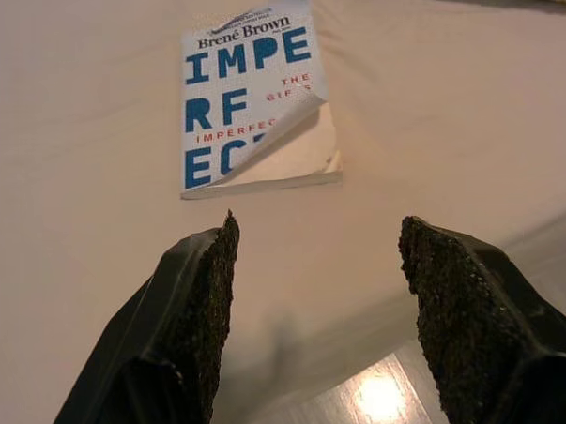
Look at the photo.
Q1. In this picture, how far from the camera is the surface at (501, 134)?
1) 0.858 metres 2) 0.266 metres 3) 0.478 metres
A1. 2

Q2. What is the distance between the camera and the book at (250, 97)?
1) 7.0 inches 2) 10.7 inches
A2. 2

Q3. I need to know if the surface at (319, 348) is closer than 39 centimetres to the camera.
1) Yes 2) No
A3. 1

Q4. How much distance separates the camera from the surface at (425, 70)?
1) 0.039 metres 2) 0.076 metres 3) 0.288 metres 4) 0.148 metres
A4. 3

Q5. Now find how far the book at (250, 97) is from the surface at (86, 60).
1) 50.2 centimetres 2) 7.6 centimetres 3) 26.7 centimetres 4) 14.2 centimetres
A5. 4

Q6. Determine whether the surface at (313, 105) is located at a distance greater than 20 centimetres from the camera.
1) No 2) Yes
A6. 2

